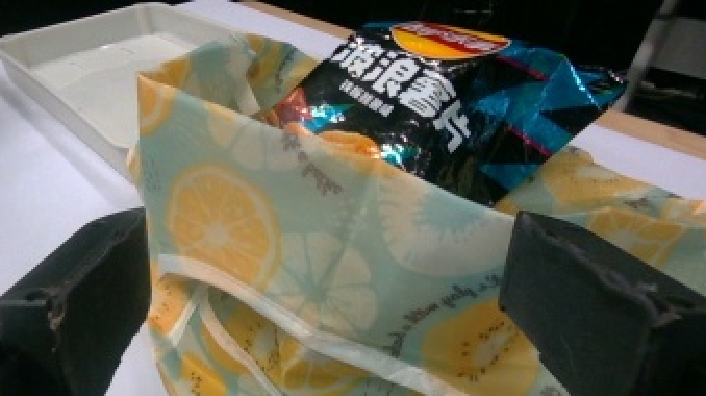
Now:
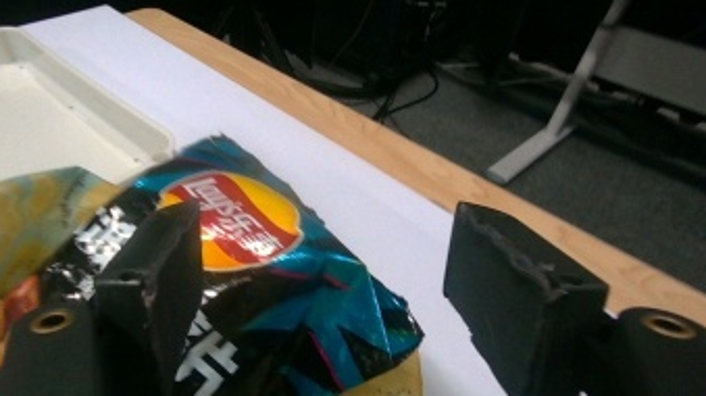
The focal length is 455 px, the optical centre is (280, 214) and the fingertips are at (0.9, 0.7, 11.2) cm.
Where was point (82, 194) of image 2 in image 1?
[291, 67]
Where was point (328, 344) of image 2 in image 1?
[530, 128]
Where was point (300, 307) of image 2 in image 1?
[507, 100]
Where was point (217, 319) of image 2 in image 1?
[459, 90]
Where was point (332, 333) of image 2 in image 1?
[534, 118]
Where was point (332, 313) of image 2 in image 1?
[532, 104]
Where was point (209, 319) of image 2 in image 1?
[455, 88]
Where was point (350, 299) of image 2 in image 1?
[550, 87]
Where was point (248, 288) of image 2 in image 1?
[480, 68]
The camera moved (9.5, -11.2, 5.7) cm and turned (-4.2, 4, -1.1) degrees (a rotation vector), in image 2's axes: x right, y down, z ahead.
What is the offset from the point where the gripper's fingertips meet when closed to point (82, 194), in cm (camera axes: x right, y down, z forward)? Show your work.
Match in image 1: (291, 67)
Lens distortion: small
Without the rotation = (291, 67) rotated by (4.2, -4, 1.1) degrees = (262, 29)
Shift in x = 262 - 82 = 180 px
Pixels from centre = 262 - 280 = -18 px
Depth = (focal length · move right - pixels from centre · move ahead) / shift = (455 · 9.5 - (-18) · 5.7) / 180 = (4322.5 - (-102.6)) / 180 = 4425.1 / 180 = 24.6 cm
Right of the camera = (x - centre x) · depth / focal length = (82 - 280) · 24.6 / 455 = -10.7 cm
Down from the camera = (y - centre y) · depth / focal length = (194 - 214) · 24.6 / 455 = -1.1 cm
Offset = (right, down, depth) - fingertips = (-10.7, -1.1, 24.6) - (0.9, 0.7, 11.2) = (-11.6, -1.8, 13.4) cm
Is that point where the fingertips would close? no
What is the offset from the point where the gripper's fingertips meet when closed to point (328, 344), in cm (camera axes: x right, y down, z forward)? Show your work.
Match in image 1: (530, 128)
Lens distortion: small
Without the rotation = (530, 128) rotated by (4.2, -4, 1.1) degrees = (496, 101)
Shift in y = 101 - 344 = -243 px
Pixels from centre = 101 - 214 = -113 px
Depth = (focal length · move down - pixels from centre · move ahead) / shift = (455 · (-11.2) - (-113) · 5.7) / (-243) = (-5096 - (-644.1)) / (-243) = -4451.9 / (-243) = 18.3 cm
Right of the camera = (x - centre x) · depth / focal length = (328 - 280) · 18.3 / 455 = 1.9 cm
Down from the camera = (y - centre y) · depth / focal length = (344 - 214) · 18.3 / 455 = 5.2 cm
Offset = (right, down, depth) - fingertips = (1.9, 5.2, 18.3) - (0.9, 0.7, 11.2) = (1.0, 4.5, 7.1) cm
Is that point where the fingertips would close? no
